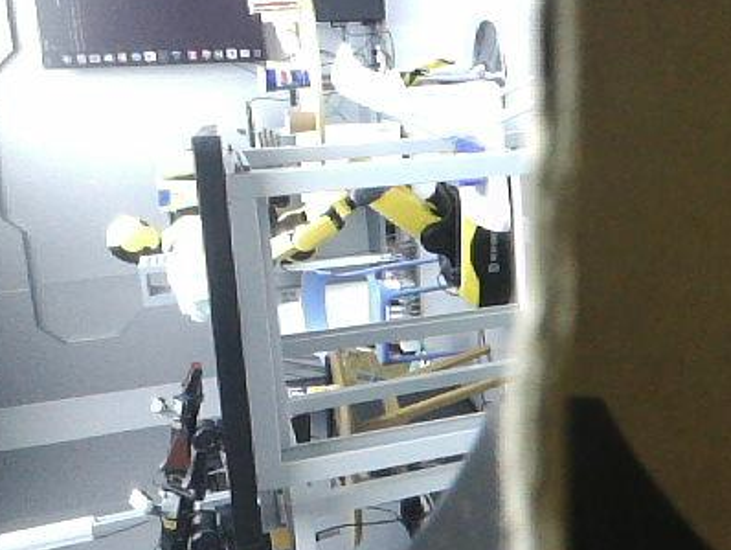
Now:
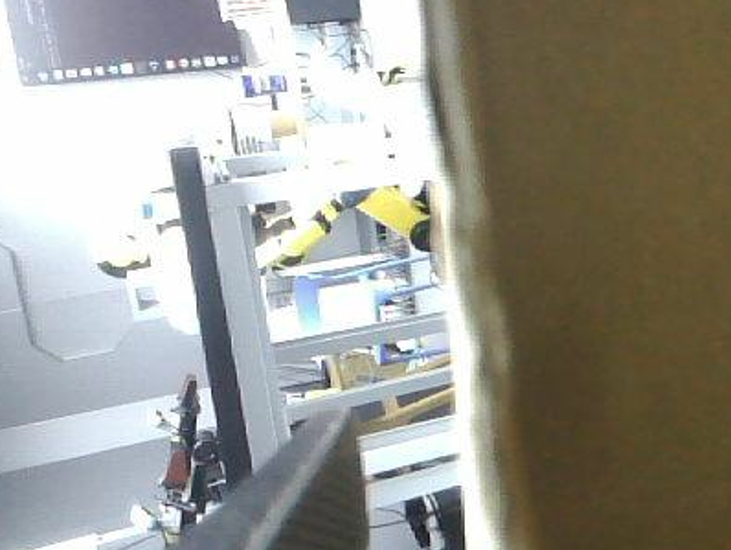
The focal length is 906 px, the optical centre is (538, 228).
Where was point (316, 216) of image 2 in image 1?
[329, 212]
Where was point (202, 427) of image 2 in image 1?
[204, 416]
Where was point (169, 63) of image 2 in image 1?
[192, 53]
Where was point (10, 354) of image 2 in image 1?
[16, 332]
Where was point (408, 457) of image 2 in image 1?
[408, 455]
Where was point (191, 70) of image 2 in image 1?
[213, 62]
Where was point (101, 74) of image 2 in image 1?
[124, 61]
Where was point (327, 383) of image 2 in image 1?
[329, 379]
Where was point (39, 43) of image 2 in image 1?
[65, 27]
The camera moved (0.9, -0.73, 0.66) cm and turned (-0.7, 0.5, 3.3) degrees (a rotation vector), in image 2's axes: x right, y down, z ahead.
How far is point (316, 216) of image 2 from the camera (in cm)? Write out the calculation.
Match in image 1: (329, 212)
Lens distortion: small
With the camera's turn undone = (329, 212) rotated by (0.7, -0.5, -3.3) degrees = (320, 213)
Shift in x = 320 - 316 = 4 px, too small to triangulate
Depth ≈ 293.5 cm
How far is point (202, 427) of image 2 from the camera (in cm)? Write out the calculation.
Match in image 1: (204, 416)
Lens distortion: small
With the camera's turn undone = (204, 416) rotated by (0.7, -0.5, -3.3) degrees = (207, 424)
Shift in x = 207 - 202 = 5 px, too small to triangulate
Depth ≈ 202.0 cm
